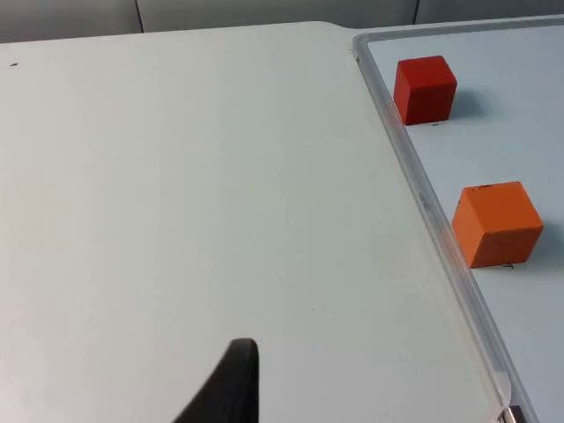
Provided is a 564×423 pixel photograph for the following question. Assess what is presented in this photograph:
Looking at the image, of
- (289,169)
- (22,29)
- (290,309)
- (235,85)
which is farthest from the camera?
(22,29)

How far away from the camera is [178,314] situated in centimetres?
44.5

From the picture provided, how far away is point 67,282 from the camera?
0.47 metres

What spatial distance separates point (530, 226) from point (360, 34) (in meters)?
0.39

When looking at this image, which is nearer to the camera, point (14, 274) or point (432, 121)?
point (14, 274)

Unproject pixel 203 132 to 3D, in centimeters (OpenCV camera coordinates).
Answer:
(-9.1, -9.8, 59.7)

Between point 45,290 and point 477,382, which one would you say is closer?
point 477,382

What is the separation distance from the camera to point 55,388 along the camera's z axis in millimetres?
404

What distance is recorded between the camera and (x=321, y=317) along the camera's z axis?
0.44 meters

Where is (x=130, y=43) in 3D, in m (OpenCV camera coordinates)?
(-0.203, -0.234, 0.718)

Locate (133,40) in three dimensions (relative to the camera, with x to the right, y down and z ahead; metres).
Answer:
(-0.201, -0.240, 0.723)

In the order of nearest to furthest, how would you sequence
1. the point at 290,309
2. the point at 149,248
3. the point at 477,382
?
1. the point at 477,382
2. the point at 290,309
3. the point at 149,248

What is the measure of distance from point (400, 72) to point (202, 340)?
35.1 centimetres

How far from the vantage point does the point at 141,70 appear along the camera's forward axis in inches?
26.59

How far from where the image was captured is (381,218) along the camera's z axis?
511 mm

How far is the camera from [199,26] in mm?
792

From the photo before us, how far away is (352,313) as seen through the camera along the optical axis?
0.44 metres

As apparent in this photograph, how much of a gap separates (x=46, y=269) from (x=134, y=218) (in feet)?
0.29

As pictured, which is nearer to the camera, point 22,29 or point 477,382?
point 477,382

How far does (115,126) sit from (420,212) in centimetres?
34.5

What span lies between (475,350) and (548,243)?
13.2 cm

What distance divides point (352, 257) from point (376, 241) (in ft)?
0.10

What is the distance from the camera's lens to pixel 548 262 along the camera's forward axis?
0.47 metres
